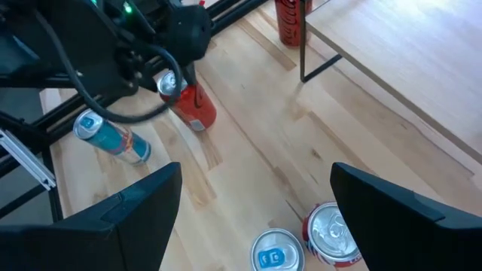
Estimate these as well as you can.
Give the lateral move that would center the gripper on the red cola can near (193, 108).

Left: 8.9cm

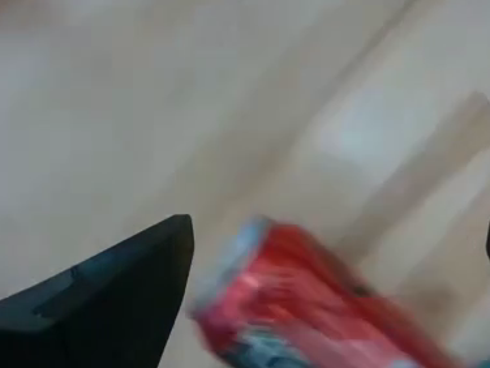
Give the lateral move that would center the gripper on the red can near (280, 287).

Left: 1.9cm

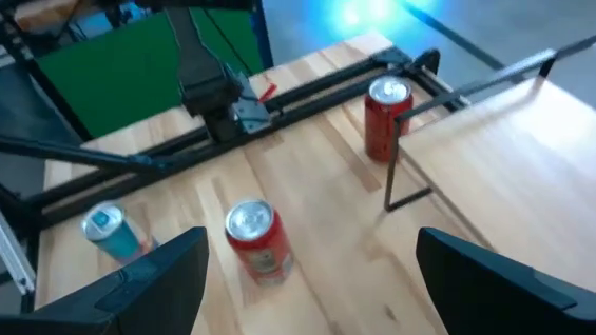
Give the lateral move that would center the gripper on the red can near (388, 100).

Right: 11.9cm

